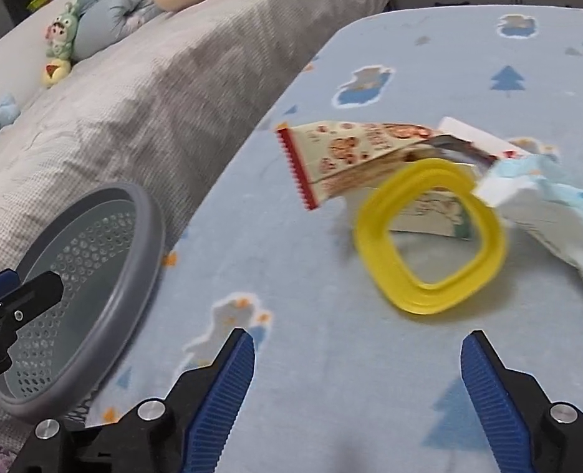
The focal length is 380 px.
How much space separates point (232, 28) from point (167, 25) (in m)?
0.33

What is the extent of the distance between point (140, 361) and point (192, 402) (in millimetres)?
195

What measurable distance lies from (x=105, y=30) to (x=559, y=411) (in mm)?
1680

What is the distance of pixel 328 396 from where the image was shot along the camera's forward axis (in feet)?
0.61

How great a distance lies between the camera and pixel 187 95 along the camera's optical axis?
0.64 meters

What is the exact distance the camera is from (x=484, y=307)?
18.1 cm

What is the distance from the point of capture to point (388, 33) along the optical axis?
459mm

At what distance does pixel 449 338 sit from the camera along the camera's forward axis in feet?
0.59

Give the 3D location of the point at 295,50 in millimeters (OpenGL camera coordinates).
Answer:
(-3, 440, -834)

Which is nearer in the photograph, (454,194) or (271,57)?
(454,194)

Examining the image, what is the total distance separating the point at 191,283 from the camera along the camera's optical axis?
28.1 centimetres

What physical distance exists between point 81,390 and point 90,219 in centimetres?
24.6

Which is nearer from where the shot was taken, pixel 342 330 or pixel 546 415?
pixel 546 415

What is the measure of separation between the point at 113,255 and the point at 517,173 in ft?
1.51

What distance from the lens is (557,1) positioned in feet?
2.82

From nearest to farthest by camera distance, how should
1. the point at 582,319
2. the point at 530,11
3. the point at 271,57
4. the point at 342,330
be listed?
the point at 582,319, the point at 342,330, the point at 530,11, the point at 271,57

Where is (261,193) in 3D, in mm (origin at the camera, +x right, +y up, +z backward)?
(-25, 35, -317)

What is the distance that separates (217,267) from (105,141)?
0.39 metres

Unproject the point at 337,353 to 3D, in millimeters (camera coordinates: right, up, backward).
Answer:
(24, -63, -200)

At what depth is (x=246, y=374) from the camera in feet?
0.36

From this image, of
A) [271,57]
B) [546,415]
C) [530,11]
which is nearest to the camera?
[546,415]

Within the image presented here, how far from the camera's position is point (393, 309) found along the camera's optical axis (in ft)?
0.67
